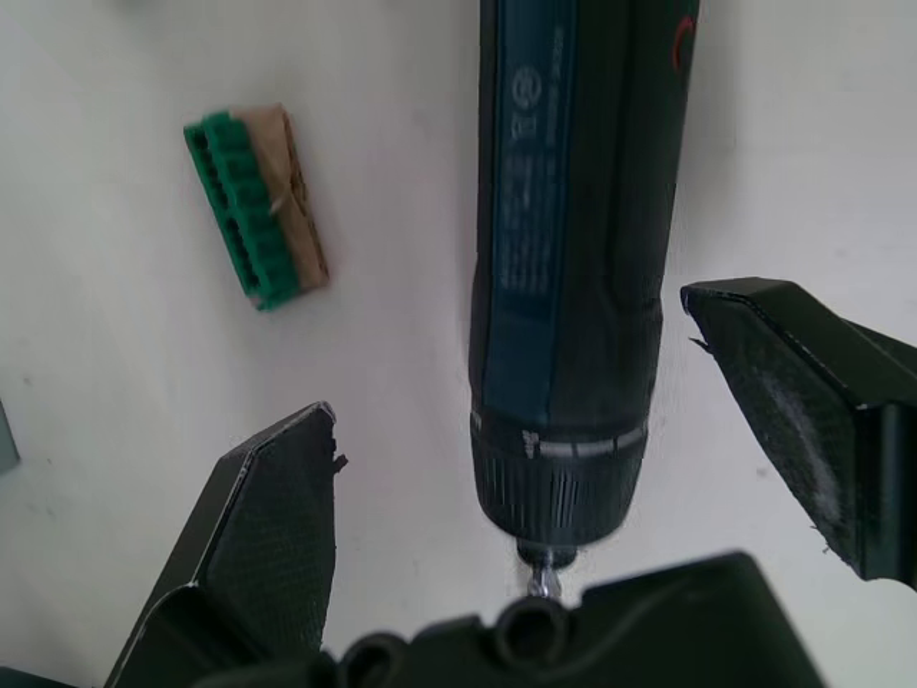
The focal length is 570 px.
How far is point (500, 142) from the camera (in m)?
0.100
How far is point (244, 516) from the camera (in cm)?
7.4
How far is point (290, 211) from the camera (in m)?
0.161
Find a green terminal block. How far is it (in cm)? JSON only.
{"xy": [218, 142], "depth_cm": 15.1}
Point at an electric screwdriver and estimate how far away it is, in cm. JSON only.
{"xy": [583, 78], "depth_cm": 9.5}
